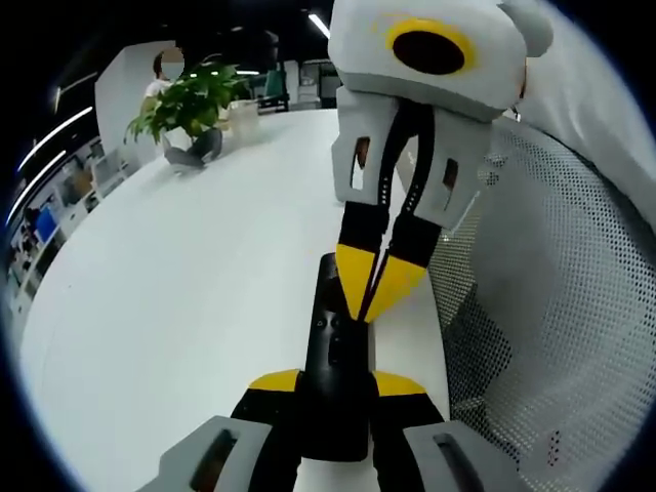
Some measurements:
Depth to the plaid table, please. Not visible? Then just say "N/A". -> N/A
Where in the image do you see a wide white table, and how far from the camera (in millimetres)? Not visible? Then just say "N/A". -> (x=185, y=297), 164 mm
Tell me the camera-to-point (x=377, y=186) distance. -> Approximately 101 mm.
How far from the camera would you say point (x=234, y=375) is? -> Approximately 122 mm.
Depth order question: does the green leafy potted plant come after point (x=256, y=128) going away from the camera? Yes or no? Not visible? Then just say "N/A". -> No.
